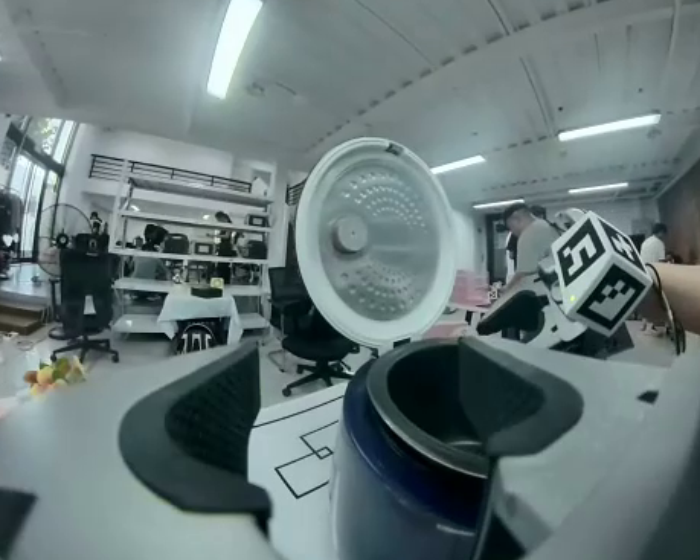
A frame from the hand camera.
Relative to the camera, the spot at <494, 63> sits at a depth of 1.249 m.
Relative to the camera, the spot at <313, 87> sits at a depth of 1.915 m.
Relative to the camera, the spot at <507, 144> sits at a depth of 2.663 m.
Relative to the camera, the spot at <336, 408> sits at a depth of 0.496 m.
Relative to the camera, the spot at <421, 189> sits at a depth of 0.326 m.
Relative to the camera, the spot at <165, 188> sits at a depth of 2.339 m.
